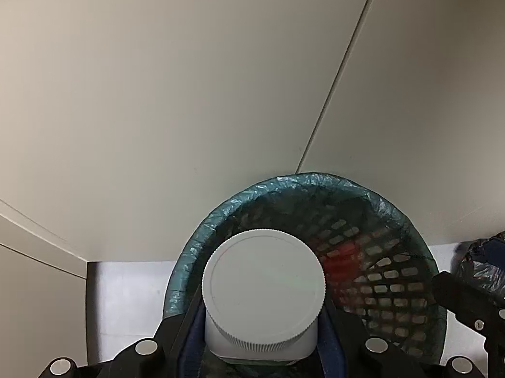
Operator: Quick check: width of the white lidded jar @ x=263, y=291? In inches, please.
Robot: Just about 1.3 inches.
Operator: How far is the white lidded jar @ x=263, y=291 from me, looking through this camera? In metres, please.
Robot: It's roughly 0.080 metres from the lens.
